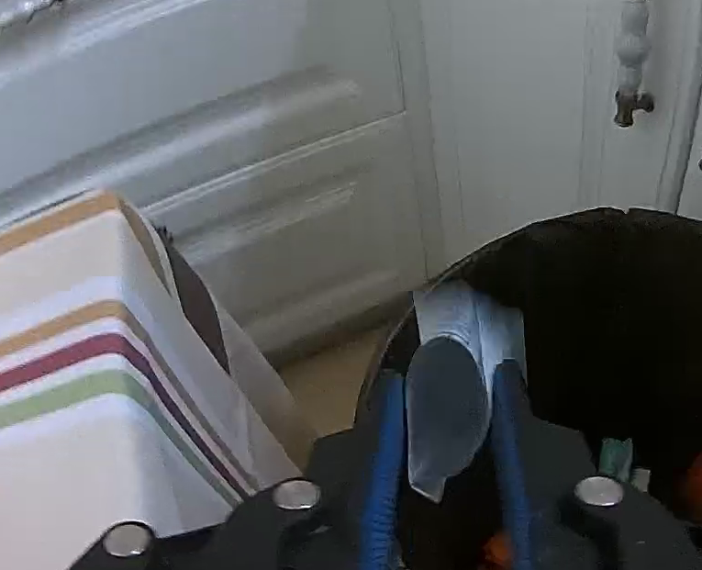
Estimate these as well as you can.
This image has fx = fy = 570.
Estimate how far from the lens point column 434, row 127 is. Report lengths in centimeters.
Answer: 70.5 cm
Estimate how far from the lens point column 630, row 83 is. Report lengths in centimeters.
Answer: 31.1 cm
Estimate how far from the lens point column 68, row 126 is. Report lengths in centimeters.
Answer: 54.4 cm
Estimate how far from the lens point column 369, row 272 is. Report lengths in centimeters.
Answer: 84.8 cm
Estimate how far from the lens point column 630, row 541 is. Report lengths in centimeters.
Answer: 6.3 cm
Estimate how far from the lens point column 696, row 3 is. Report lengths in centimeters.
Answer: 25.1 cm
